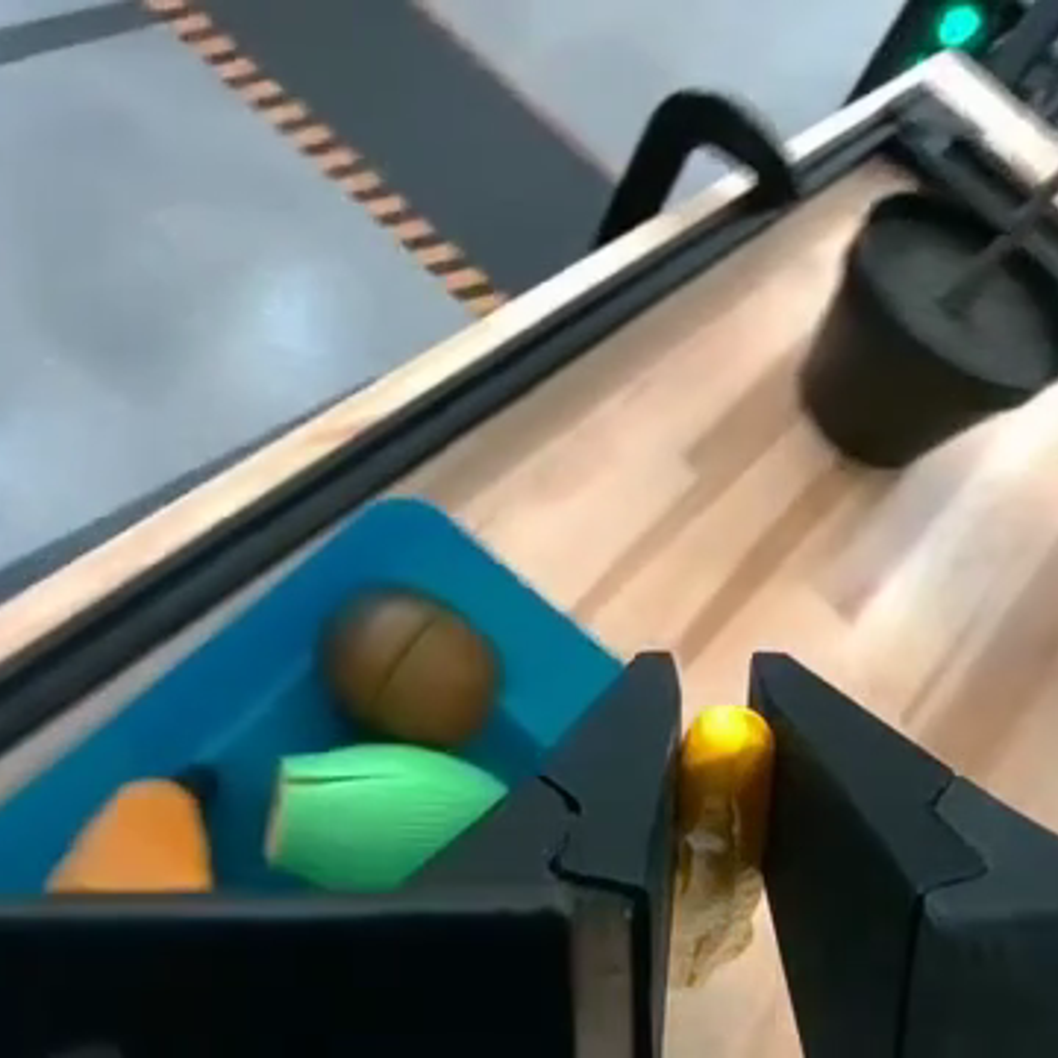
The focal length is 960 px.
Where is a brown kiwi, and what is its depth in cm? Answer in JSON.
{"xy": [415, 662], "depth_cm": 31.7}
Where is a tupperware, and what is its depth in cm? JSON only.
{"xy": [254, 662], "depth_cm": 31.1}
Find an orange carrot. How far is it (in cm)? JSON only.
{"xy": [130, 839], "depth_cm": 27.0}
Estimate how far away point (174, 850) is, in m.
0.276
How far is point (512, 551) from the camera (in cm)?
40.6
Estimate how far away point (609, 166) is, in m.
1.910
